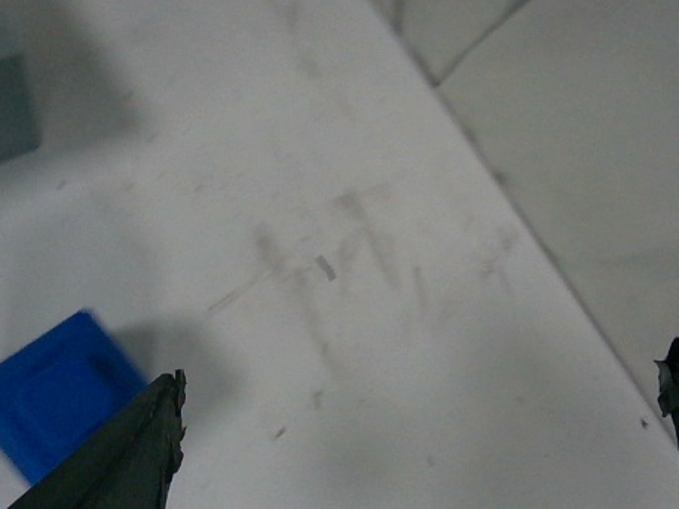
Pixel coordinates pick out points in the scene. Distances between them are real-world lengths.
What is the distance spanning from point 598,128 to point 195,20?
0.220m

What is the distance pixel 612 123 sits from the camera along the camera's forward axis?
273 mm

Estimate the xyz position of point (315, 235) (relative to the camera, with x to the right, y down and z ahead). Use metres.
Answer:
(-0.013, -0.010, 0.318)

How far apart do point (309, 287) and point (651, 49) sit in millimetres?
190

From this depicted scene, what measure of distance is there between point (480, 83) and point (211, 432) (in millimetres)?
233

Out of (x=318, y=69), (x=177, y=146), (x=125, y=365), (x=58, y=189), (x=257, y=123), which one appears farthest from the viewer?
(x=318, y=69)

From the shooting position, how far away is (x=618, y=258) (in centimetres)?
32.1

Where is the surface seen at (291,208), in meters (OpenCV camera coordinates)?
(-0.025, -0.025, 0.317)

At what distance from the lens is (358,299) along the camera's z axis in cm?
31.8

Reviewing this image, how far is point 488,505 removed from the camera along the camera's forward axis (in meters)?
0.314

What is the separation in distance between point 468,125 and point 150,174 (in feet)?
0.627

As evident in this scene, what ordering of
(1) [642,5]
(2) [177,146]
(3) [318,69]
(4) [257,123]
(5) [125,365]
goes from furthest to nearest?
1. (3) [318,69]
2. (4) [257,123]
3. (2) [177,146]
4. (1) [642,5]
5. (5) [125,365]

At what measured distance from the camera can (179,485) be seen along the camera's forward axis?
10.27 inches

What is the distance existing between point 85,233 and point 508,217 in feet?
0.801

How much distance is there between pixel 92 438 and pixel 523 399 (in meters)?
0.297

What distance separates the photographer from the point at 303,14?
1.162 feet

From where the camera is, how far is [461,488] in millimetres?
311

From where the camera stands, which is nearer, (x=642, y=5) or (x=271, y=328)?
(x=642, y=5)

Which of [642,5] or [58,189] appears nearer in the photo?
[642,5]

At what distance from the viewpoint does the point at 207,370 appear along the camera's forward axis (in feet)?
0.914

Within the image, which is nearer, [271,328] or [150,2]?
[271,328]

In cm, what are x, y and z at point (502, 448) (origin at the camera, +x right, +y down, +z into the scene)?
(9.0, 10.8, 32.6)

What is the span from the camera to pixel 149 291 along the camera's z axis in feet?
0.911
